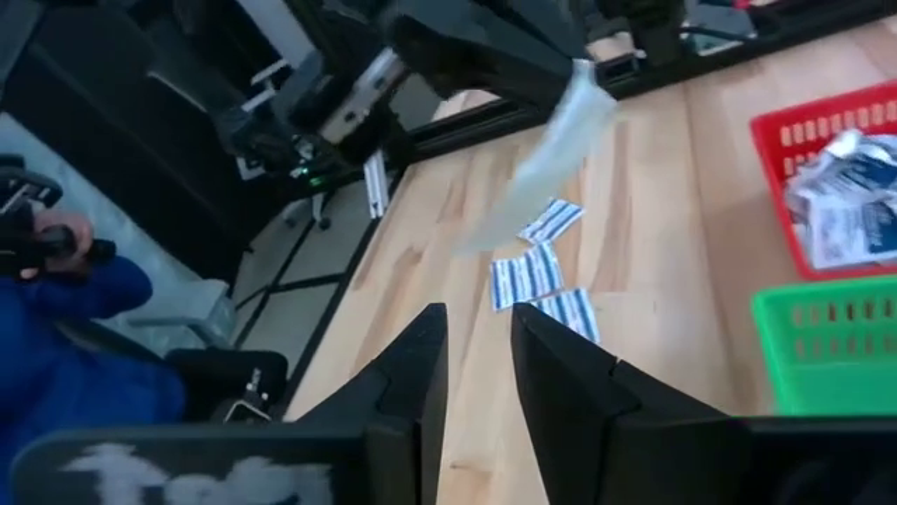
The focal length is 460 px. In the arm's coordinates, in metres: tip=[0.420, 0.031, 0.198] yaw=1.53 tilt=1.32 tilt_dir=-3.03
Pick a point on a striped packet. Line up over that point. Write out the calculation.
Striped packet: at (562, 212)
Going straight down, the gripper lands: below the picture
Error right in the picture ~ 0.007 m
Error up in the picture ~ 0.299 m
Picture right, in the arm's axes = (cos(yaw), sin(yaw)) = (cos(1.53), sin(1.53)) = (0.041, 0.999)
Picture up, in the arm's axes = (-sin(yaw), cos(yaw)) = (-0.999, 0.041)
Move = error right * picture right + error up * picture up = 0.007 * (0.041, 0.999) + 0.299 * (-0.999, 0.041) = (-0.298, 0.019) m
Target = tip + move = (0.420, 0.031) + (-0.298, 0.019) = (0.122, 0.050) m
Distance to move = sqrt((-0.298)**2 + 0.019**2) = 0.299 m
Lined up to begin with (within 0.02 m)? 0.299 >= 0.02, so no
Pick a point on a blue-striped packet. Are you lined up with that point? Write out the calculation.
Blue-striped packet: at (527, 278)
Going straight down, the gripper lands: below the picture
Error right in the picture ~ -0.041 m
Error up in the picture ~ 0.231 m
Picture right, in the arm's axes = (cos(yaw), sin(yaw)) = (cos(1.53), sin(1.53)) = (0.041, 0.999)
Picture up, in the arm's axes = (-sin(yaw), cos(yaw)) = (-0.999, 0.041)
Move = error right * picture right + error up * picture up = -0.041 * (0.041, 0.999) + 0.231 * (-0.999, 0.041) = (-0.232, -0.031) m
Target = tip + move = (0.420, 0.031) + (-0.232, -0.031) = (0.188, 0.000) m
Distance to move = sqrt((-0.232)**2 + (-0.031)**2) = 0.234 m
Lined up (within 0.02 m)? 0.234 >= 0.02, so no
